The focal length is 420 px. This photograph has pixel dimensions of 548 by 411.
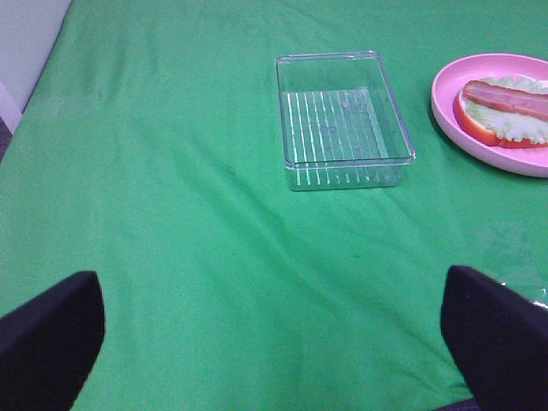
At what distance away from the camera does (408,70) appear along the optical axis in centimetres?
59.9

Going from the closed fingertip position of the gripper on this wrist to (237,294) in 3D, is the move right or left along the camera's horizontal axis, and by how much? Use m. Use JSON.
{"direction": "left", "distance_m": 0.032}

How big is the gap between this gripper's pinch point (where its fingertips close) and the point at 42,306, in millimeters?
57

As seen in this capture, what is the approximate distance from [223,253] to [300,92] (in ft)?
0.864

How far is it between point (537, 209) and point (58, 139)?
0.545 meters

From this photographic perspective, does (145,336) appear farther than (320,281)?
No

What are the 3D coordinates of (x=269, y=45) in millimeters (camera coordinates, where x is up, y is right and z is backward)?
(214, -5, -643)

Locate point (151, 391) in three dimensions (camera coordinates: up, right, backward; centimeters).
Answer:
(-16.1, -9.4, -33.5)

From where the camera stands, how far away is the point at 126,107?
0.555 m

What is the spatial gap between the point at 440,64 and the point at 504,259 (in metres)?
0.316

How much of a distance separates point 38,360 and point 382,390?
0.997 ft

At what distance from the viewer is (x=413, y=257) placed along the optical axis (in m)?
0.408

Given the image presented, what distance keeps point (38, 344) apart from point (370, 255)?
13.87 inches

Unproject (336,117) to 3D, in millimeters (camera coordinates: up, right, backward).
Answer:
(87, 81, -535)

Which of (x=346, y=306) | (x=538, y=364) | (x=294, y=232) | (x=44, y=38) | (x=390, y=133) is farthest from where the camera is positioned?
(x=44, y=38)

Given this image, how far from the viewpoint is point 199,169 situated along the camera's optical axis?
1.583 ft

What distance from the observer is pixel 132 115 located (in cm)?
54.5

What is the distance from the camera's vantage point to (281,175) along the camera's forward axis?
0.476 metres

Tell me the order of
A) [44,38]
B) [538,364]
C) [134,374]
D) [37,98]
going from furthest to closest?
[44,38] > [37,98] > [134,374] > [538,364]

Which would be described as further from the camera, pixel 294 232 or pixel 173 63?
pixel 173 63

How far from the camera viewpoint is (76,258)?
16.20 inches

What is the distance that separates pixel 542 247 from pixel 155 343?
0.372m

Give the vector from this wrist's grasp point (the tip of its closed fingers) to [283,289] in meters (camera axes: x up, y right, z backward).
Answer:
(-0.063, 0.011, -0.267)

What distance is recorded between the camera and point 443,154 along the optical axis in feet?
1.622

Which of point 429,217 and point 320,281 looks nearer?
point 320,281

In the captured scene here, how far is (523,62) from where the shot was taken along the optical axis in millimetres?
562

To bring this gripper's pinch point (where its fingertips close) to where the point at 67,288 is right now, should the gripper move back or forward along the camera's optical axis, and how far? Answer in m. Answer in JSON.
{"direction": "back", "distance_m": 0.018}
